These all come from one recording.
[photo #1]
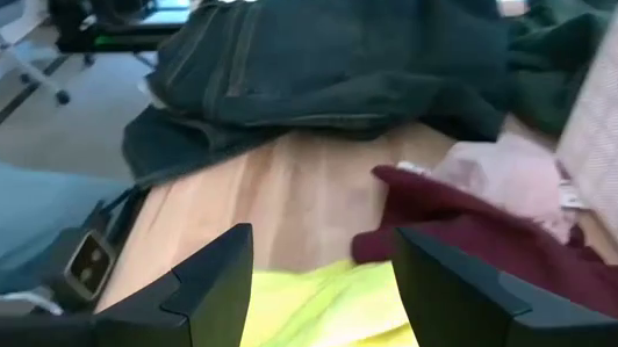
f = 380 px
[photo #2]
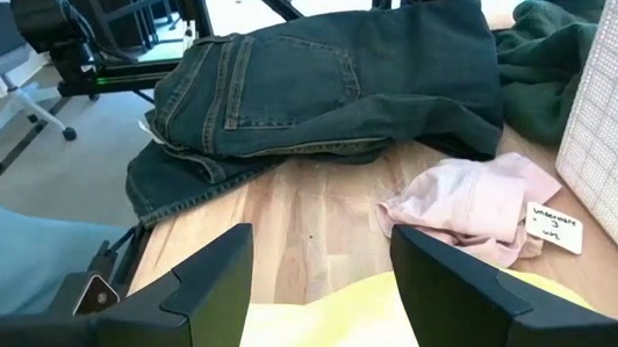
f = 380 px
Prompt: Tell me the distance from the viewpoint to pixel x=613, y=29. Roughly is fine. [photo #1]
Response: 0.31 m.

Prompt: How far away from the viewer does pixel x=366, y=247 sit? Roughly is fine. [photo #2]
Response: 0.36 m.

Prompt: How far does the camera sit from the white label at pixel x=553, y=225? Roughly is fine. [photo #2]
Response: 0.34 m.

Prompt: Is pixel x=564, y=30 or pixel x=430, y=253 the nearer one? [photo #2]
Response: Pixel x=430, y=253.

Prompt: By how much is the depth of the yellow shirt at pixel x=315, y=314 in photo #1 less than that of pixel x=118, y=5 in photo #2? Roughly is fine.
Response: 2.28 m.

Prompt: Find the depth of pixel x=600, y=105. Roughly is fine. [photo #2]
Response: 0.33 m.

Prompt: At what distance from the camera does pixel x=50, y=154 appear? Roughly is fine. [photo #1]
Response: 1.54 m.

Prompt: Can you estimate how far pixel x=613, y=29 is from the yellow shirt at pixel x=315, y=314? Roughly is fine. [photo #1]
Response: 0.33 m.

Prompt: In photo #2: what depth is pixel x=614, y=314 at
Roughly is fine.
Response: 0.29 m.

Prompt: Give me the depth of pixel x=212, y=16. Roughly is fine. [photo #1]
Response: 0.49 m.

